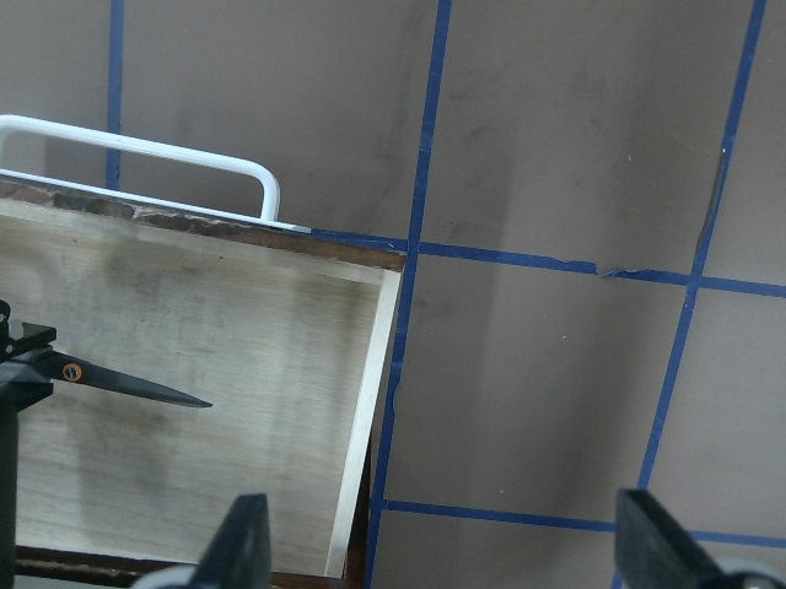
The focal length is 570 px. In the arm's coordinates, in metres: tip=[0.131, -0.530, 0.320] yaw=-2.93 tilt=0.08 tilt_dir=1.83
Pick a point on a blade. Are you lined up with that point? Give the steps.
Blade: pixel (62, 367)
Going straight down, the gripper lands at: (409, 298)
Error right in the picture ≈ -0.200 m
Error up in the picture ≈ -0.007 m
Picture right, in the arm's axes = (cos(yaw), sin(yaw)) = (cos(-2.93), sin(-2.93)) = (-0.978, -0.210)
Picture up, in the arm's axes = (-sin(yaw), cos(yaw)) = (0.210, -0.978)
Move = error right × picture right + error up × picture up = -0.200 × (-0.978, -0.210) + (-0.007) × (0.210, -0.978) = (0.194, 0.049) m
Goal = tip + move = (0.131, -0.530) + (0.194, 0.049) = (0.325, -0.481) m
Distance to move = √(0.194² + 0.049²) = 0.200 m
Lined up (within 0.02 m)? 0.200 ≥ 0.02, so no
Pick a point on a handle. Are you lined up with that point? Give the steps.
Handle: pixel (12, 123)
Going straight down, the gripper lands at: (409, 298)
Error right in the picture ≈ -0.219 m
Error up in the picture ≈ 0.128 m
Picture right, in the arm's axes = (cos(yaw), sin(yaw)) = (cos(-2.93), sin(-2.93)) = (-0.978, -0.210)
Picture up, in the arm's axes = (-sin(yaw), cos(yaw)) = (0.210, -0.978)
Move = error right × picture right + error up × picture up = -0.219 × (-0.978, -0.210) + 0.128 × (0.210, -0.978) = (0.241, -0.079) m
Goal = tip + move = (0.131, -0.530) + (0.241, -0.079) = (0.372, -0.609) m
Distance to move = √(0.241² + (-0.079)²) = 0.254 m
Lined up (within 0.02 m)? 0.254 ≥ 0.02, so no
